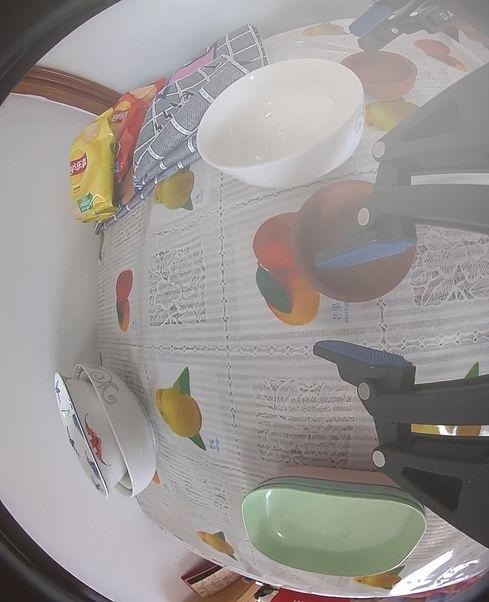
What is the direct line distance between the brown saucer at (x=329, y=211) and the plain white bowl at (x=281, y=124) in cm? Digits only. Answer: 11.8
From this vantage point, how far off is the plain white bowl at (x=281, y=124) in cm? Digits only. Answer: 16.5
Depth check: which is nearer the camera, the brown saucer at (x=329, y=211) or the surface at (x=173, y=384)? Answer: brown saucer at (x=329, y=211)
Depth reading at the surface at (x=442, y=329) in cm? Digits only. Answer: 11.3
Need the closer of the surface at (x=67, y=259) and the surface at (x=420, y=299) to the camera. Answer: surface at (x=420, y=299)
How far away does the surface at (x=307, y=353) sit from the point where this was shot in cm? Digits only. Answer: 15.7
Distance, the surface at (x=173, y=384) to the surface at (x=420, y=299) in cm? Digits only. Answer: 23.0
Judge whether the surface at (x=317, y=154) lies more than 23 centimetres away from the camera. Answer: No.
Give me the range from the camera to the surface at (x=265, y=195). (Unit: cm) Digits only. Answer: 17.7
